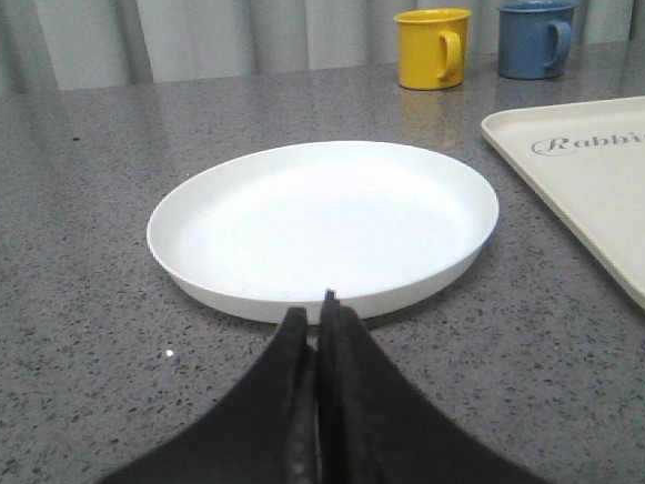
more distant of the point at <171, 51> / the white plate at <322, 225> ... The point at <171, 51>.
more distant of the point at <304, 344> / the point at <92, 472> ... The point at <92, 472>.
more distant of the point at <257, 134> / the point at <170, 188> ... The point at <257, 134>.
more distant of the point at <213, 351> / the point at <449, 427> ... The point at <213, 351>.
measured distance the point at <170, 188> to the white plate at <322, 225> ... 5.4 inches.
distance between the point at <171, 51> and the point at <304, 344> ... 25.5 inches.
